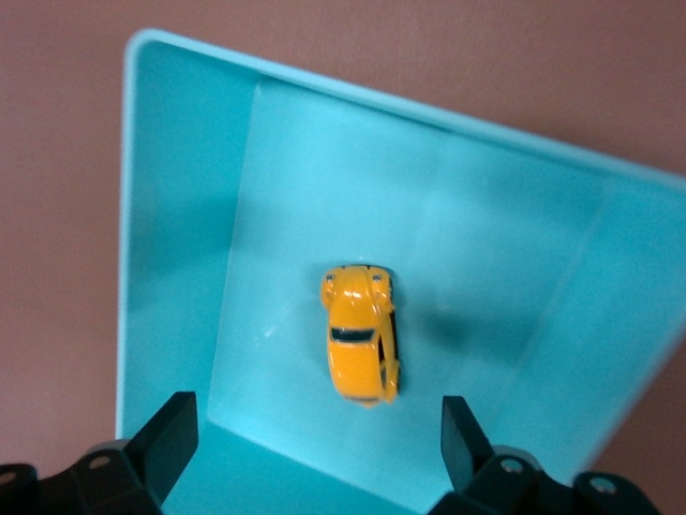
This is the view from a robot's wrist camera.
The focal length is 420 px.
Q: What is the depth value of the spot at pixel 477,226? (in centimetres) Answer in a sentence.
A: The spot at pixel 477,226 appears at a camera distance of 25.5 cm.
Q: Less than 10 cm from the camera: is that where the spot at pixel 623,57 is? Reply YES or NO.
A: NO.
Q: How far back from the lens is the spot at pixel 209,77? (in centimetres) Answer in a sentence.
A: The range from the camera to the spot at pixel 209,77 is 22.4 cm.
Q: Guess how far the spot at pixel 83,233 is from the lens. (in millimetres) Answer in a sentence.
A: The spot at pixel 83,233 appears at a camera distance of 339 mm.
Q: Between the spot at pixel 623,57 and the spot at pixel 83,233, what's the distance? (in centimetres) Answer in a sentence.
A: distance from the spot at pixel 623,57 to the spot at pixel 83,233 is roughly 38.7 cm
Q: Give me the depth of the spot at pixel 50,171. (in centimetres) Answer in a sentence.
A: The range from the camera to the spot at pixel 50,171 is 32.6 cm.
